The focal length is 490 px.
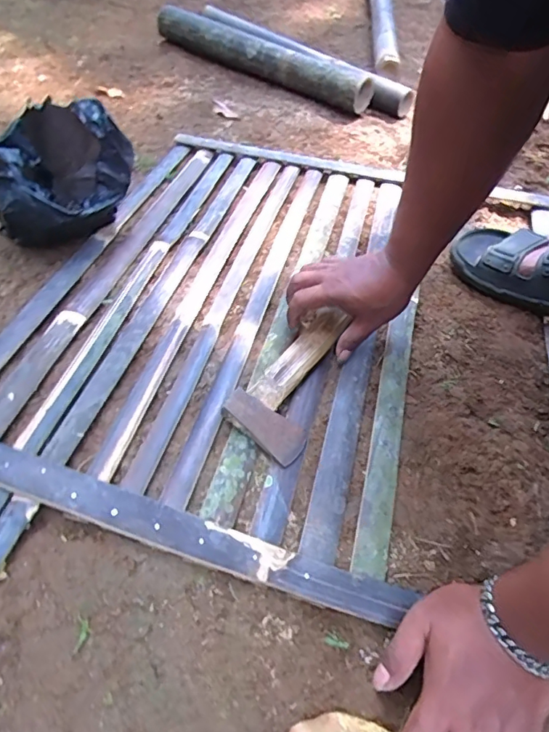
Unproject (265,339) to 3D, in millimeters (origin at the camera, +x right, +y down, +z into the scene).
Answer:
(-11, -33, 594)

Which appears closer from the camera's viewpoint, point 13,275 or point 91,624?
point 91,624

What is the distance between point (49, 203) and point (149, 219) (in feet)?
0.514

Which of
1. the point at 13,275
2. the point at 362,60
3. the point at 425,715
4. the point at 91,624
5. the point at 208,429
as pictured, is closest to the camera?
the point at 425,715

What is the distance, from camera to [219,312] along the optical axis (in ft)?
2.010

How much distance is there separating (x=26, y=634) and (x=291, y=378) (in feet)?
1.066

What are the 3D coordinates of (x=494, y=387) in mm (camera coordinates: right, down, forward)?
(260, 24, 588)

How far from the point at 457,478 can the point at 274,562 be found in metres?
0.208

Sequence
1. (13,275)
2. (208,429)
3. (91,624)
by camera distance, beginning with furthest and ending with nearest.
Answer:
1. (13,275)
2. (208,429)
3. (91,624)

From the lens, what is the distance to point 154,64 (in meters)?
1.122

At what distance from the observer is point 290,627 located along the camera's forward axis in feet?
1.365

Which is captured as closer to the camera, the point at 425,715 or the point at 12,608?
the point at 425,715

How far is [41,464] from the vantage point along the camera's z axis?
46.0 centimetres

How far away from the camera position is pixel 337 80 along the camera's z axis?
97.1cm

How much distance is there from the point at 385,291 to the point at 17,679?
458 millimetres

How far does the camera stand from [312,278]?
21.71 inches

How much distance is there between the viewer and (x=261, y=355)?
571 mm

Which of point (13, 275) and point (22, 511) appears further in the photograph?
point (13, 275)

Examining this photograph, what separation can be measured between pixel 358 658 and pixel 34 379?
409mm

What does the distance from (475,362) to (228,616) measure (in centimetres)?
40.6

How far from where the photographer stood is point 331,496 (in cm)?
47.5

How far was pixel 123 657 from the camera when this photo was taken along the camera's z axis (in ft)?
1.278

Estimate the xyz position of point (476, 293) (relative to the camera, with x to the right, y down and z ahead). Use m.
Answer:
(0.278, -0.101, 0.678)
